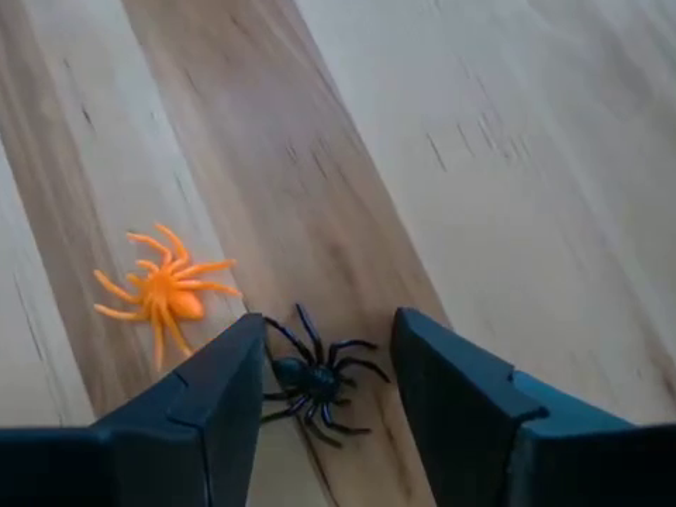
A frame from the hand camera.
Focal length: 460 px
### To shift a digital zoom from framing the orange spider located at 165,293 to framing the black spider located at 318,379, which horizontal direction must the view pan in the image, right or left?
right

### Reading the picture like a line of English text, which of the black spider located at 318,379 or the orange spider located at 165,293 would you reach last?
the black spider

